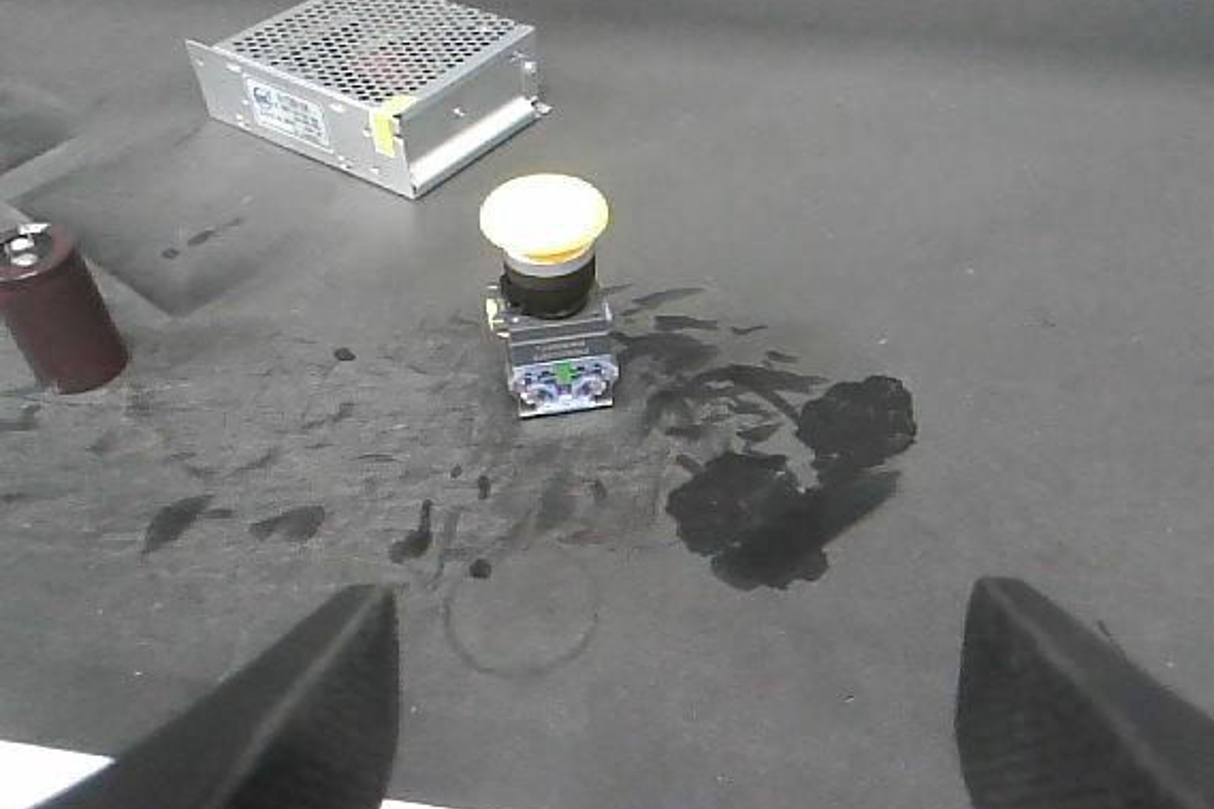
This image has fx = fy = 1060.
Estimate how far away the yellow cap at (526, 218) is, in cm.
32.0
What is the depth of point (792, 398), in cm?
36.9
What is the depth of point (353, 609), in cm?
10.7
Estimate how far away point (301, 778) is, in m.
0.092
